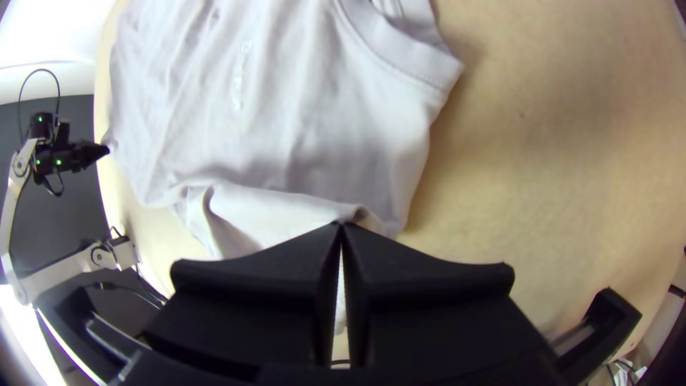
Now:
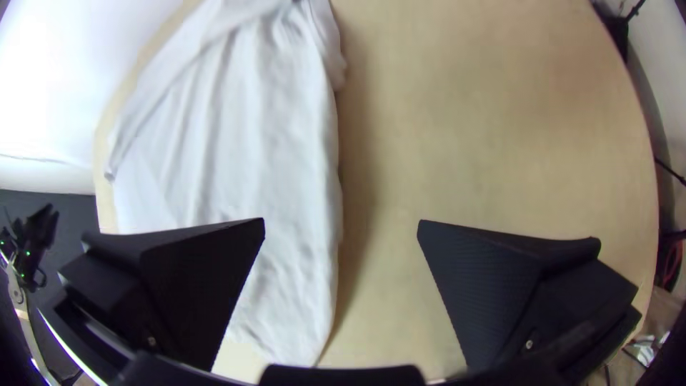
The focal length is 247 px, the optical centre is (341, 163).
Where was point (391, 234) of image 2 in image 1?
[498, 150]
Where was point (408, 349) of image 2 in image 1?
hidden
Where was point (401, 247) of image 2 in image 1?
[505, 172]
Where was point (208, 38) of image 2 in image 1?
out of view
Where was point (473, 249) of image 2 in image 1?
on the gripper
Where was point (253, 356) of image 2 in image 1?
hidden
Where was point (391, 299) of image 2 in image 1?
[470, 241]
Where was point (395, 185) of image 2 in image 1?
[514, 87]
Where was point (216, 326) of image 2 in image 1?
on the gripper
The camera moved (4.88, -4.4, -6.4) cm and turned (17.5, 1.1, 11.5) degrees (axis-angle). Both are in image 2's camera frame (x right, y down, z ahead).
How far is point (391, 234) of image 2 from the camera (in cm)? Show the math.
Same point in image 1: (498, 150)
Lens distortion: too large to triangulate
Estimated depth ≈ 18.6 cm
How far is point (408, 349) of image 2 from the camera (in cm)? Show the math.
Same point in image 1: hidden, so can't triangulate
Estimated depth ≈ 16.9 cm
